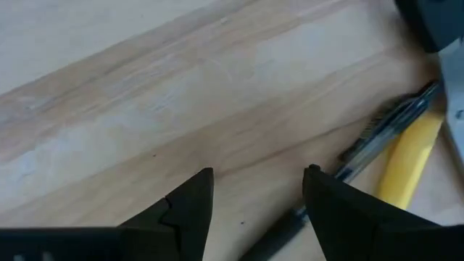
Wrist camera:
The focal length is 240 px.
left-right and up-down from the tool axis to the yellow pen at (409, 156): 79 mm right / 4 mm up
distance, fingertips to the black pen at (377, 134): 64 mm
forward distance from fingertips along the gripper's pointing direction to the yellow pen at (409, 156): 10 mm
